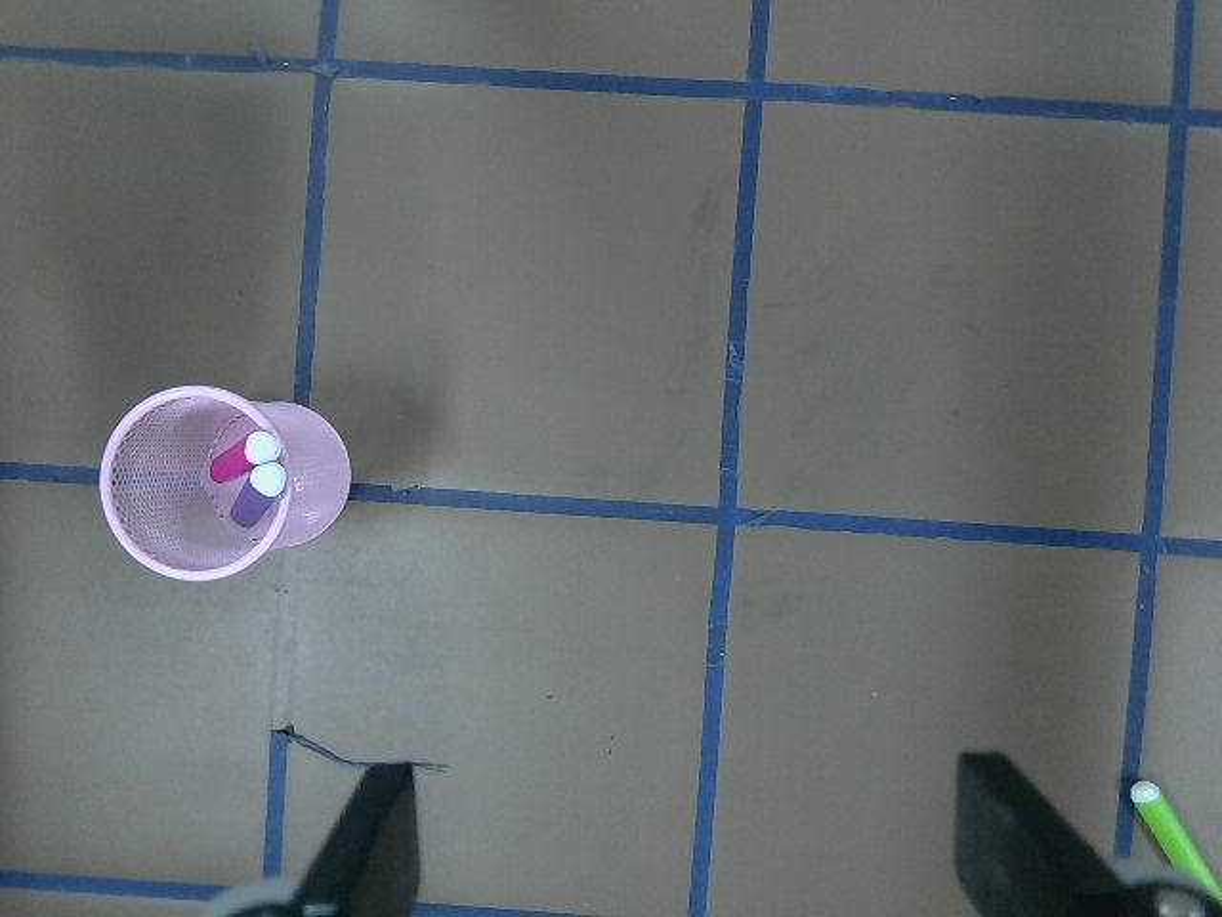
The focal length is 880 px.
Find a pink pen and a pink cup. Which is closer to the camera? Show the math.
Pink pen: pixel (260, 447), depth ≈ 38.9 cm
Pink cup: pixel (163, 505), depth ≈ 44.6 cm
Comparison: 38.9 < 44.6
Closer: pink pen
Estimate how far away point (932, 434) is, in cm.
50.0
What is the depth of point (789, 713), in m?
0.503
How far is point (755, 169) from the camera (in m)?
0.498
